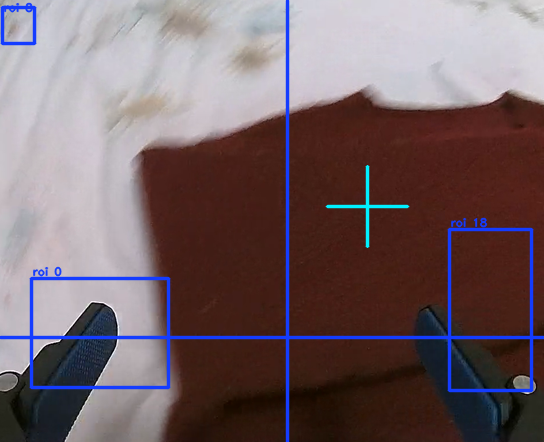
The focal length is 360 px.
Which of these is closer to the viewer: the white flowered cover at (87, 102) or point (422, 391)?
Point (422, 391).
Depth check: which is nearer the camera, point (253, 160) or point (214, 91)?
Point (253, 160).
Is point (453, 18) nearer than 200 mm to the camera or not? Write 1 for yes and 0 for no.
0
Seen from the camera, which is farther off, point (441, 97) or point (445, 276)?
Point (441, 97).
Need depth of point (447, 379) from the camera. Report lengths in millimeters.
About 87 mm.
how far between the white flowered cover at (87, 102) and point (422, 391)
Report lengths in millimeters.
About 367 mm.
